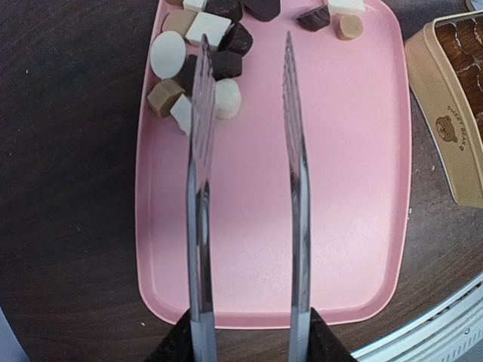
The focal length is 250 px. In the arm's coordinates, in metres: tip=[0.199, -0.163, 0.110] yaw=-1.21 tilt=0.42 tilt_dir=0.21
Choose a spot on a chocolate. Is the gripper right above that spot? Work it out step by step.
Chocolate: pixel (238, 41)
Spot straight below the gripper: (241, 254)
Offset right in the image ≈ -0.005 m
Offset up in the image ≈ 0.158 m
Image right, in the arm's axes = (cos(yaw), sin(yaw)) = (cos(-1.21), sin(-1.21)) = (0.353, -0.936)
Image up, in the arm's axes = (-sin(yaw), cos(yaw)) = (0.936, 0.353)
Move = offset right · image right + offset up · image up = -0.005 · (0.353, -0.936) + 0.158 · (0.936, 0.353) = (0.146, 0.060) m
New position = tip + move = (0.199, -0.163) + (0.146, 0.060) = (0.345, -0.103) m
Distance to move = √(0.146² + 0.060²) = 0.158 m
Lined up (within 0.02 m)? 0.158 ≥ 0.02, so no
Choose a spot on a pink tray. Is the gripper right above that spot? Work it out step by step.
Pink tray: pixel (355, 90)
Spot straight below the gripper: (241, 254)
Offset right in the image ≈ 0.094 m
Offset up in the image ≈ 0.136 m
Image right, in the arm's axes = (cos(yaw), sin(yaw)) = (cos(-1.21), sin(-1.21)) = (0.353, -0.936)
Image up, in the arm's axes = (-sin(yaw), cos(yaw)) = (0.936, 0.353)
Move = offset right · image right + offset up · image up = 0.094 · (0.353, -0.936) + 0.136 · (0.936, 0.353) = (0.160, -0.040) m
New position = tip + move = (0.199, -0.163) + (0.160, -0.040) = (0.359, -0.203) m
Distance to move = √(0.160² + (-0.040)²) = 0.165 m
Lined up (within 0.02 m)? 0.165 ≥ 0.02, so no
